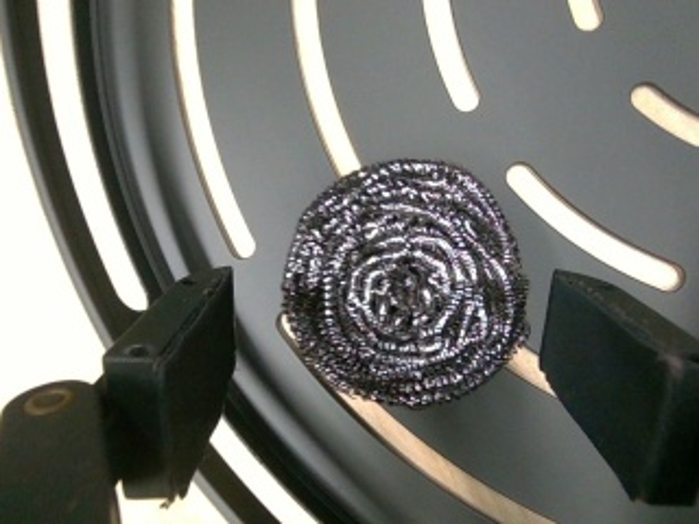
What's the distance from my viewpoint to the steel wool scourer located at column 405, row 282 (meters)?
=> approx. 0.104 m
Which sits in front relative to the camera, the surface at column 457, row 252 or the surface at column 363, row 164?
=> the surface at column 457, row 252
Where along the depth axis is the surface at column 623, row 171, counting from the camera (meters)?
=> approx. 0.136 m
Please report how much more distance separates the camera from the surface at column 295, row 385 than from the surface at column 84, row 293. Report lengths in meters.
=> approx. 0.041 m
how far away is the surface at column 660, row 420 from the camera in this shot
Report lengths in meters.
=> approx. 0.067 m
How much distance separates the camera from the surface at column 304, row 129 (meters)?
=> approx. 0.147 m
